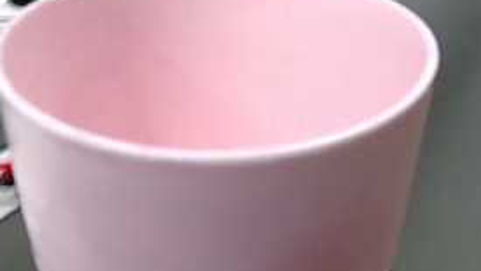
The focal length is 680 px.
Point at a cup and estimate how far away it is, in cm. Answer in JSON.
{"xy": [214, 128], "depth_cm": 14.3}
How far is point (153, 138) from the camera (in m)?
0.14
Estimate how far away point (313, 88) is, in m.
0.14
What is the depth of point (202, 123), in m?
0.14
